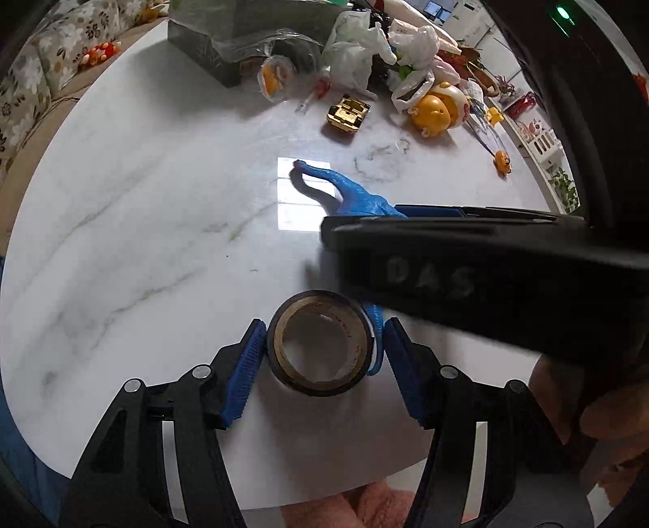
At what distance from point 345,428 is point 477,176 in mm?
303

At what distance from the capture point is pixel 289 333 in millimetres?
128

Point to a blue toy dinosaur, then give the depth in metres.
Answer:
(357,199), 0.149 metres

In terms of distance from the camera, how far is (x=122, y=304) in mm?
101

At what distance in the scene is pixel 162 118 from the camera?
0.15 metres

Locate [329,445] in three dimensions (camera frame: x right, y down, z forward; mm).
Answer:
(2, 99, 111)

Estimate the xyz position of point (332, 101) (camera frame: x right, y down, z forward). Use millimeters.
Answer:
(7, -166, 216)

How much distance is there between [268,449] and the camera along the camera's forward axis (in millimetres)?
100

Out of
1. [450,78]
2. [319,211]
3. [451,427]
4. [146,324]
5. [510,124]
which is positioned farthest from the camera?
[510,124]

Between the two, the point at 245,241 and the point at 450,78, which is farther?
the point at 450,78

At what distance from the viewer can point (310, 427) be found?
0.368 feet

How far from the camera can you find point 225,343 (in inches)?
4.53

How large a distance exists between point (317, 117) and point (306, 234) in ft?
0.40

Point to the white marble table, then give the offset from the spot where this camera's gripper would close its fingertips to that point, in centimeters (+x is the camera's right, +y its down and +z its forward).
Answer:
(142, 243), offset (-10.6, -4.7, -1.5)

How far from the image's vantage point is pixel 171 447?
8.3 centimetres

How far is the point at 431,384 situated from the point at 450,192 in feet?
0.69

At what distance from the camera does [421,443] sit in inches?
4.92

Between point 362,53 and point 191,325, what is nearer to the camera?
point 191,325

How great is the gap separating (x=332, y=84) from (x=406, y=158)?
122 millimetres
